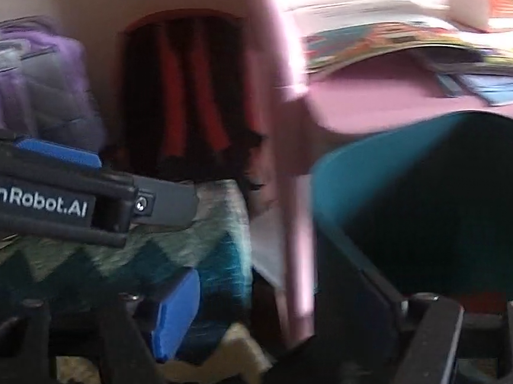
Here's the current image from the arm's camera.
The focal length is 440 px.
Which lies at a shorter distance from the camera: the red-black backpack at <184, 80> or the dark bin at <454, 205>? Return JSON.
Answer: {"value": "dark bin"}
